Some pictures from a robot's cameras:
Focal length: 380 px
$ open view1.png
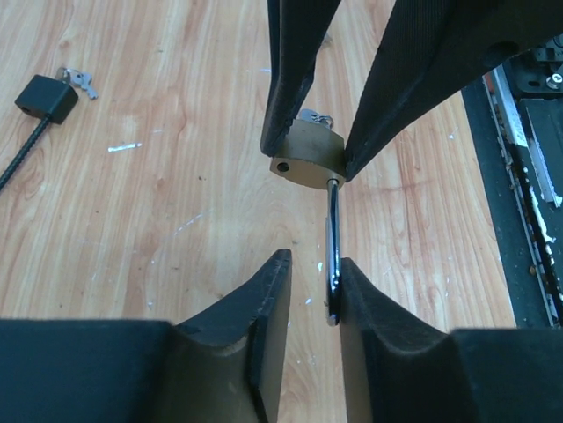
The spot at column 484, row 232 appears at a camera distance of twenty-eight centimetres.
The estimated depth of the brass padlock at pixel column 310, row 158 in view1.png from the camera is fourteen centimetres.
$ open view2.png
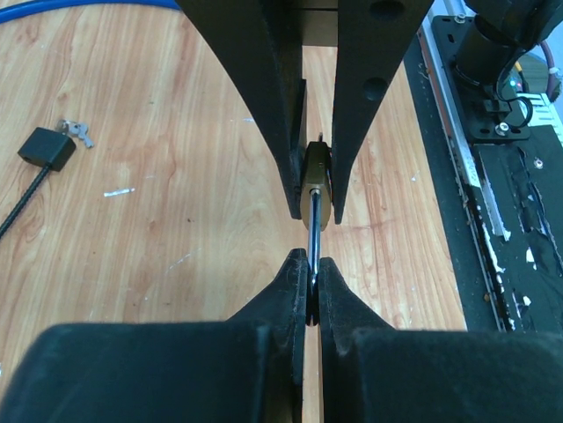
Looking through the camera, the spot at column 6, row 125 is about thirty-nine centimetres away.
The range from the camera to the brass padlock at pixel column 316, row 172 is fifteen centimetres.
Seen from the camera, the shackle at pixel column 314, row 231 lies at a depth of fourteen centimetres.
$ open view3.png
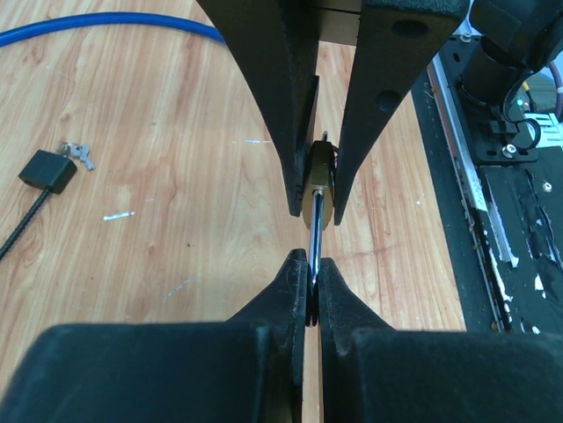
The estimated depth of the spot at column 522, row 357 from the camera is three centimetres.
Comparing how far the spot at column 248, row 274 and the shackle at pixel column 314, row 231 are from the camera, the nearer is the shackle at pixel column 314, row 231.
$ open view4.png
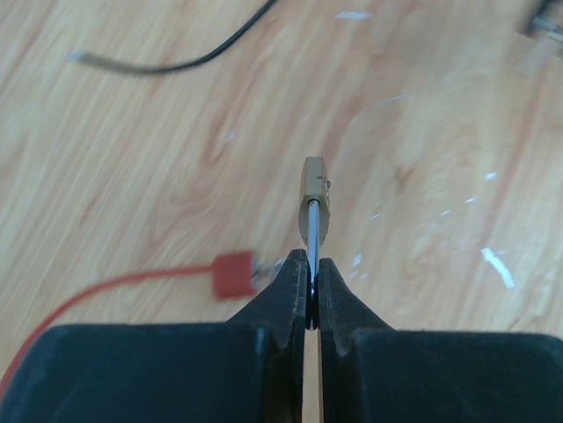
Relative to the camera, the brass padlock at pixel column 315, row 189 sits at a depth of fifteen centimetres.
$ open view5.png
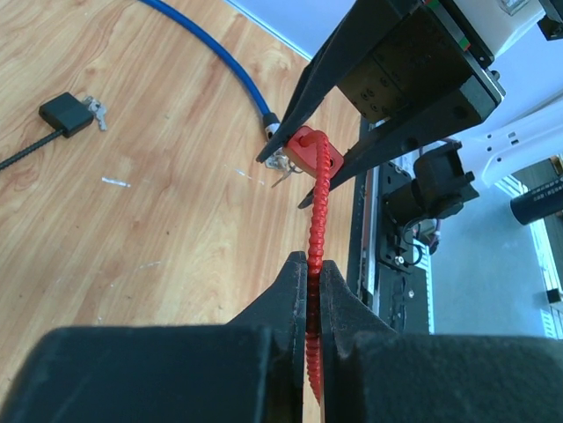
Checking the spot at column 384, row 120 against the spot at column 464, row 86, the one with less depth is the spot at column 464, row 86.
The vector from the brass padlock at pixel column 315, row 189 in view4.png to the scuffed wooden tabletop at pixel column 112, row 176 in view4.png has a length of twenty-six centimetres.
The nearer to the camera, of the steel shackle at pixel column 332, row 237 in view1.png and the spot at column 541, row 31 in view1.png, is the spot at column 541, row 31 in view1.png.
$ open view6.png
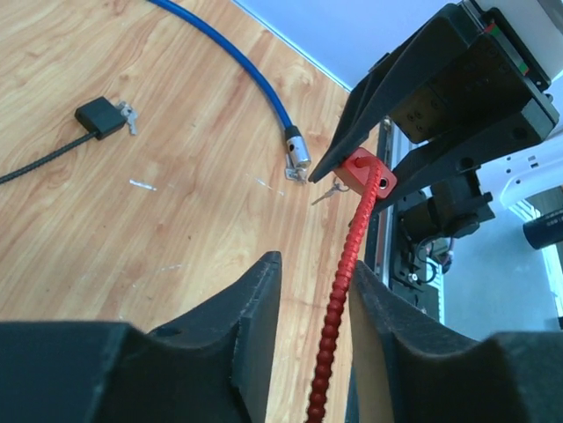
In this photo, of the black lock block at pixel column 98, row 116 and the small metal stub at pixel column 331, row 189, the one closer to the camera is the black lock block.
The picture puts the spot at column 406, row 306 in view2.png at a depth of thirty centimetres.
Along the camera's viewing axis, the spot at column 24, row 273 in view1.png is twenty-eight centimetres out.
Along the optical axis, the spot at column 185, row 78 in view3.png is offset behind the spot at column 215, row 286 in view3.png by twelve centimetres.
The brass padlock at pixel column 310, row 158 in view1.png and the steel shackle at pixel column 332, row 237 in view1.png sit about three centimetres from each other.
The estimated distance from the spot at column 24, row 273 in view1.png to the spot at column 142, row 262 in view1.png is eight centimetres.
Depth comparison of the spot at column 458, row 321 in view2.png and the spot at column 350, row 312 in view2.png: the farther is the spot at column 458, row 321 in view2.png.
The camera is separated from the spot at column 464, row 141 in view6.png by twenty centimetres.
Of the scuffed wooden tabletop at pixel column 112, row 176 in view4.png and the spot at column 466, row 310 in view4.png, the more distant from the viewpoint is the scuffed wooden tabletop at pixel column 112, row 176 in view4.png.
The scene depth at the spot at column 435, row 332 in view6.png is seven centimetres.
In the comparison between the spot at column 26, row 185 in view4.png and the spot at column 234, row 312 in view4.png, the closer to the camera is the spot at column 234, row 312 in view4.png.
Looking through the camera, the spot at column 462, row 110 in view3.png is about forty centimetres away.
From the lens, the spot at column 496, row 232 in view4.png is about twenty-eight centimetres away.
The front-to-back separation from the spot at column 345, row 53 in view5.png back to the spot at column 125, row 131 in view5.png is twenty-three centimetres.
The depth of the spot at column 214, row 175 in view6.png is forty-five centimetres.
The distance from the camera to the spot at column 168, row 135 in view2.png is thirty-nine centimetres.
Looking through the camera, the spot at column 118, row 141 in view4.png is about thirty-five centimetres away.
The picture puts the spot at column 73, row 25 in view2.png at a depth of forty-six centimetres.
